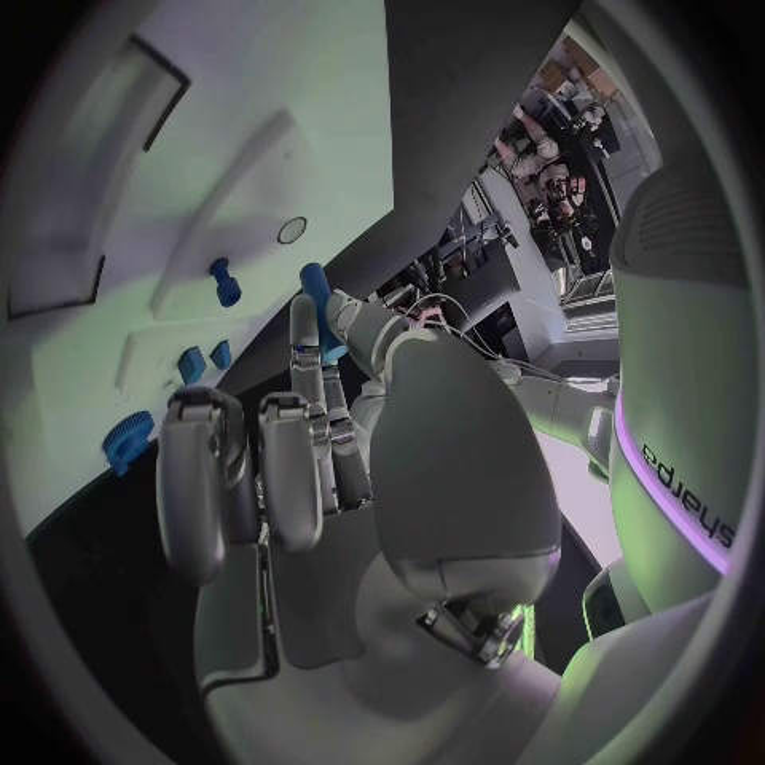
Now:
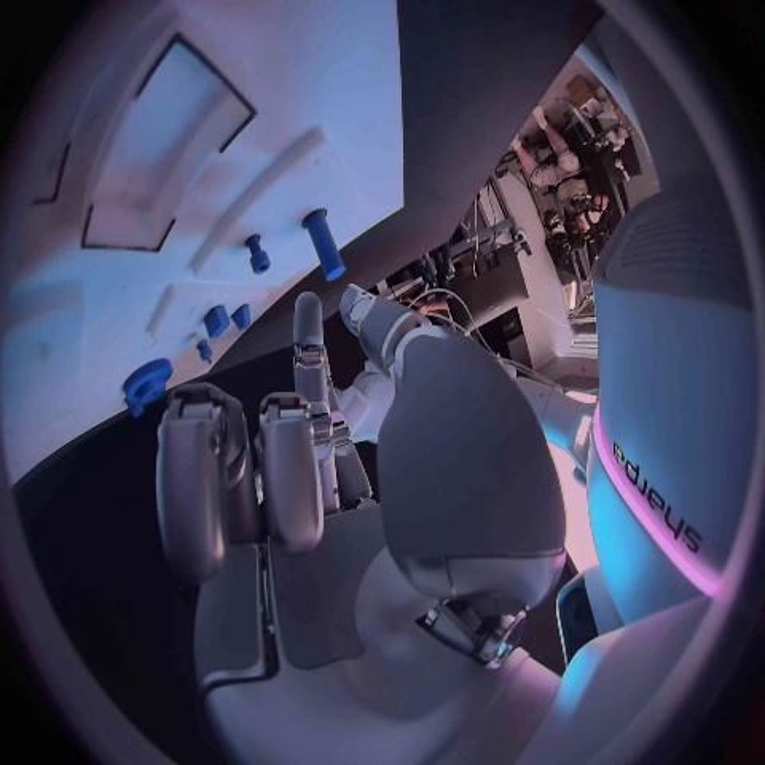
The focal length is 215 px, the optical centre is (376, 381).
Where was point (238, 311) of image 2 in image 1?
[216, 349]
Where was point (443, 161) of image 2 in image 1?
[434, 153]
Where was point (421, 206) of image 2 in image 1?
[411, 207]
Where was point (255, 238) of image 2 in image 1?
[221, 262]
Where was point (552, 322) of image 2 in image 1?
[544, 311]
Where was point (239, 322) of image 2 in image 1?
[219, 362]
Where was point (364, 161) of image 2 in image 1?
[347, 154]
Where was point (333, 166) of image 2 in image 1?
[310, 161]
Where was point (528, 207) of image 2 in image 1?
[511, 200]
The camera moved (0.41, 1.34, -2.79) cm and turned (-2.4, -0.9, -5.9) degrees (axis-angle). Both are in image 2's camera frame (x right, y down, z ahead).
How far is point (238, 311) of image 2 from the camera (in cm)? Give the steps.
Same point in image 1: (216, 349)
Lens distortion: too large to triangulate
Depth ≈ 19.6 cm
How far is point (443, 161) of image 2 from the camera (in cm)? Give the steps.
Same point in image 1: (434, 153)
Lens distortion: too large to triangulate
Depth ≈ 17.7 cm
